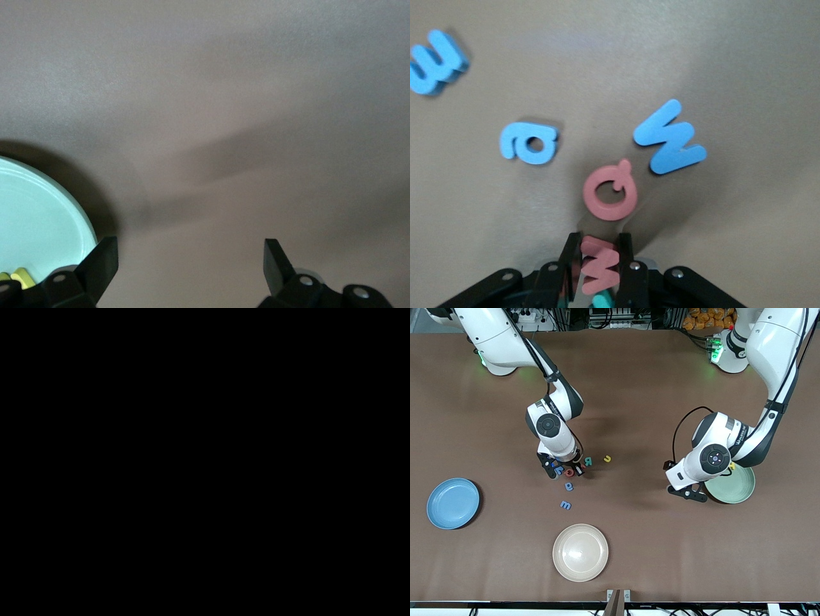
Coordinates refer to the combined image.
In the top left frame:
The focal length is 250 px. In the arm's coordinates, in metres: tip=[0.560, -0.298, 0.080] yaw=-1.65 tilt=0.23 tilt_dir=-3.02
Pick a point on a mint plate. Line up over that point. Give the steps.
Mint plate: pixel (38, 217)
Where the gripper would land: (192, 193)
Error right in the image ≈ -0.153 m
Error up in the image ≈ -0.019 m
Image right, in the arm's axes = (cos(yaw), sin(yaw)) = (cos(-1.65), sin(-1.65)) = (-0.079, -0.997)
Image up, in the arm's axes = (-sin(yaw), cos(yaw)) = (0.997, -0.079)
Move = error right × image right + error up × image up = -0.153 × (-0.079, -0.997) + (-0.019) × (0.997, -0.079) = (-0.007, 0.154) m
New position = tip + move = (0.560, -0.298) + (-0.007, 0.154) = (0.553, -0.144) m
Distance to move = √((-0.007)² + 0.154²) = 0.154 m
Lined up already (within 0.02 m)? 0.154 ≥ 0.02, so no
